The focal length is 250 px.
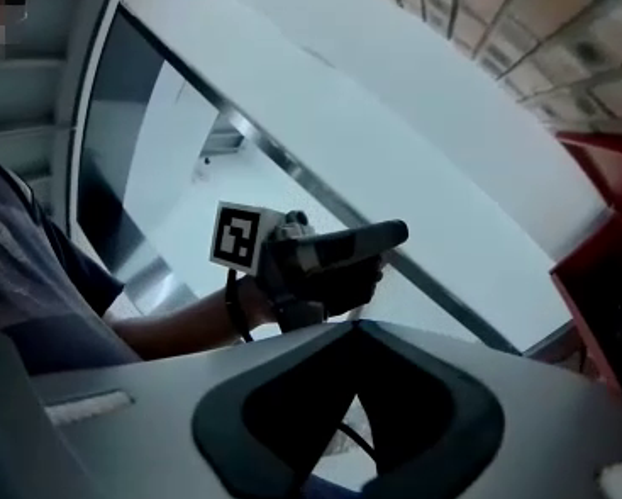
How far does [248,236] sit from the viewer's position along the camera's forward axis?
0.242 m

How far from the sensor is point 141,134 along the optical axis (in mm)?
1797

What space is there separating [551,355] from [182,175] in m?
3.384

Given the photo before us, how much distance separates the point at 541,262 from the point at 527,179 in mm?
381

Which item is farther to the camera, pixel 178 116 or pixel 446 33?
pixel 178 116

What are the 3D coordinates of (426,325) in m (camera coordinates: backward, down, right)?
(-1.843, 0.609, 0.860)

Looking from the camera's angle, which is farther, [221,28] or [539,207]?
[221,28]

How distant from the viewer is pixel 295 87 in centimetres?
68.0

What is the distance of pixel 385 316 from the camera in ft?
8.807

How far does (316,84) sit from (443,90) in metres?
0.404

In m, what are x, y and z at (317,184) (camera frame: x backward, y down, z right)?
(-0.778, -0.202, 0.018)

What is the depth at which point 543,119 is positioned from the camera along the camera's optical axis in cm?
29.5

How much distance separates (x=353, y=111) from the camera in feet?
2.105

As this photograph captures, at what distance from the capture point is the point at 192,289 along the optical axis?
8.383 feet

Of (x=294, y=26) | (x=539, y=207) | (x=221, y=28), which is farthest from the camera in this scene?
(x=221, y=28)

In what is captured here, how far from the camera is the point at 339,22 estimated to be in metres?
0.410

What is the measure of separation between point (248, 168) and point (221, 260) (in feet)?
14.850
